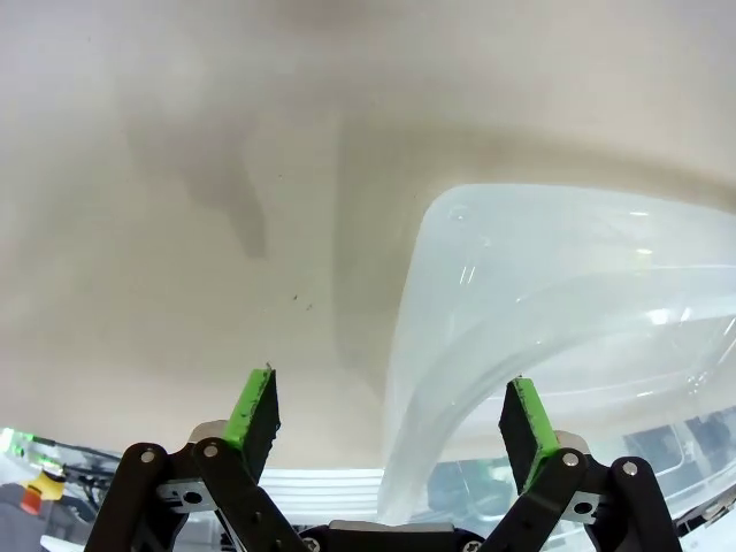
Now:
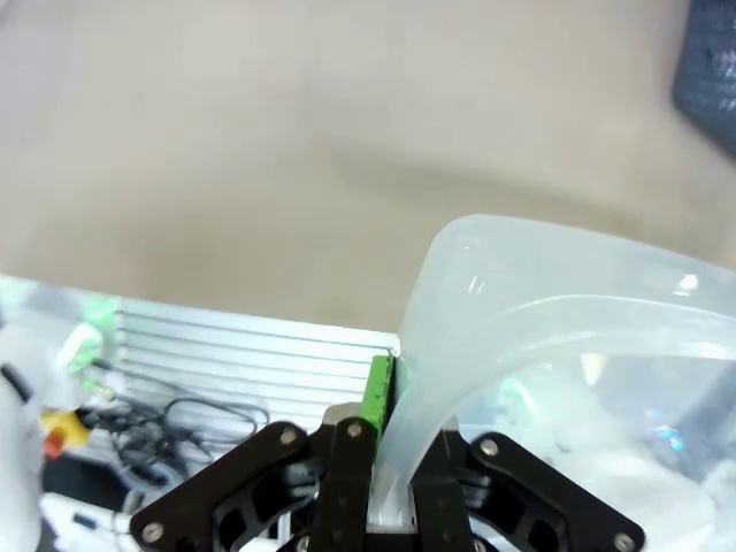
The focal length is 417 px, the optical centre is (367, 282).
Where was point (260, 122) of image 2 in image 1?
[18, 244]
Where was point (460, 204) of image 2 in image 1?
[408, 326]
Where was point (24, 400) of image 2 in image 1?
out of view
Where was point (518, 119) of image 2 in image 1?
[530, 149]
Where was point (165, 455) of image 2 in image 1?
hidden
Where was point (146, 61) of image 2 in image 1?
out of view
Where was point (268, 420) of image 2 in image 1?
hidden
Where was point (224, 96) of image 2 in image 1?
out of view
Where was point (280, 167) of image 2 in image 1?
[73, 306]
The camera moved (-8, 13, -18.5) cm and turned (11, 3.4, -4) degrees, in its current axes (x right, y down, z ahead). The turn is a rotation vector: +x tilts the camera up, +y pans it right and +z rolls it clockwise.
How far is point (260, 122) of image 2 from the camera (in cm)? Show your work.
Same point in image 1: (18, 244)
Lens distortion: too large to triangulate
Estimated depth ≈ 32.0 cm
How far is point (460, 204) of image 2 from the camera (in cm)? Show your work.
Same point in image 1: (408, 326)
Lens distortion: small
Without the rotation = (408, 326) rotated by (-11, -3.4, 4) degrees = (378, 411)
Parallax in y = 411 − 204 = 207 px
Pixels from centre = 411 − 282 = 129 px
Depth = (focal length × move down − pixels from centre × move ahead) / parallax = (417 × 13 − 129 × (-18.5)) / 207 = (5421 − (-2386.5)) / 207 = 7807.5 / 207 = 37.7 cm
